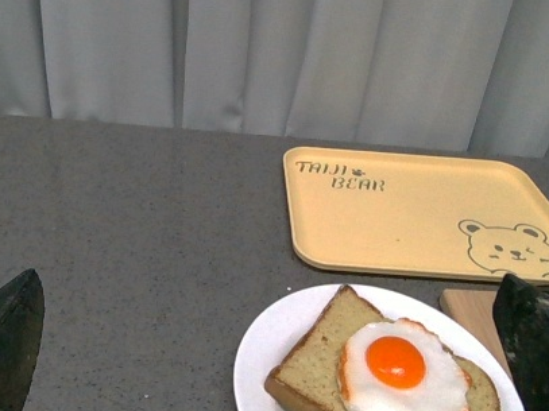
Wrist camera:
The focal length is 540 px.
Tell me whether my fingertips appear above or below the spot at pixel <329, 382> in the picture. above
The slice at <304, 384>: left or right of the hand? right
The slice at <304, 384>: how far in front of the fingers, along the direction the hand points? 6.3 in
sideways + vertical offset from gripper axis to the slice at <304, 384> right by 1.9 in / down by 8.5 in
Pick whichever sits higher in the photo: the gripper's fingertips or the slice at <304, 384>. the gripper's fingertips
